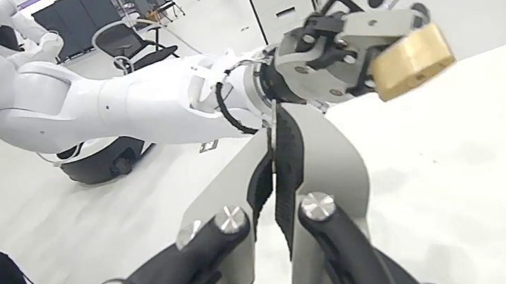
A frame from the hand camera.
**Question:** How wide is the brass padlock at 421,55, so I know how far to open the claw, in centimetres? A rough figure will do. Number only.
**Answer:** 3

